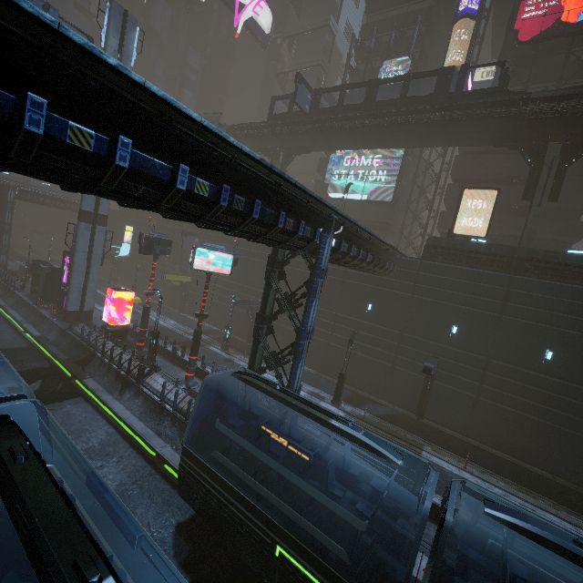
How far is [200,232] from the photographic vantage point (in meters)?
37.6

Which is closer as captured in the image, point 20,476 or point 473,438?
point 20,476

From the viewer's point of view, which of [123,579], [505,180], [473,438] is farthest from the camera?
[505,180]

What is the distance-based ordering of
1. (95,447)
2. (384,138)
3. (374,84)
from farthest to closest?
1. (384,138)
2. (374,84)
3. (95,447)

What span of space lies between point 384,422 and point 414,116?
80.6ft

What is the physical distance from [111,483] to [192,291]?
27530 millimetres

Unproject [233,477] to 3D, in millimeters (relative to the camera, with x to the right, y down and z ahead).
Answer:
(-2138, 6885, 10773)

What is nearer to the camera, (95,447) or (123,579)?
(123,579)

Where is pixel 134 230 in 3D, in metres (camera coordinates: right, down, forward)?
(-24.95, -9.76, 46.28)

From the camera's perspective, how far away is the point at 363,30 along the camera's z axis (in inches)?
1533

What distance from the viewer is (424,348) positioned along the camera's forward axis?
22.7 metres

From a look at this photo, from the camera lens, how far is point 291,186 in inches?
392

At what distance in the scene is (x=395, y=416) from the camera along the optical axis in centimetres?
2183

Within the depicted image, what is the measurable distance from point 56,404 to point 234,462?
1210 centimetres

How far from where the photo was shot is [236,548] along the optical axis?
955 cm

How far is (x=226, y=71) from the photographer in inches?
2539

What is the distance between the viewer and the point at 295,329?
45.1 ft

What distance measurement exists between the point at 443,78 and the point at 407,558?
1189 inches

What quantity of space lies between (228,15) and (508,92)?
219 feet

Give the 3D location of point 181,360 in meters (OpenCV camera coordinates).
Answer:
(-8.38, 5.25, 22.27)

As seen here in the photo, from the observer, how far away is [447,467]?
16750 millimetres

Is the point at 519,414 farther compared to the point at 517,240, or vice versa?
the point at 517,240

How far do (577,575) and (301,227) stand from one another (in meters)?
17.4
